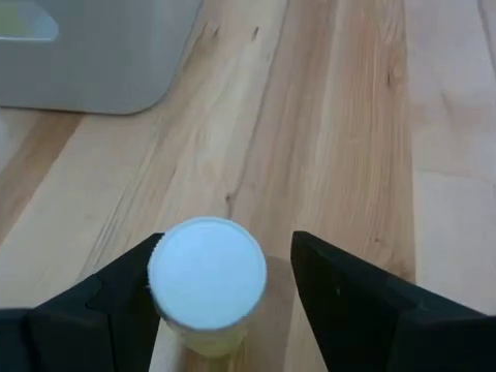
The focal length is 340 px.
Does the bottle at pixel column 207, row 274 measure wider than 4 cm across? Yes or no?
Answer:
no
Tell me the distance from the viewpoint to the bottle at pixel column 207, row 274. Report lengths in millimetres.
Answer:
approx. 79 mm
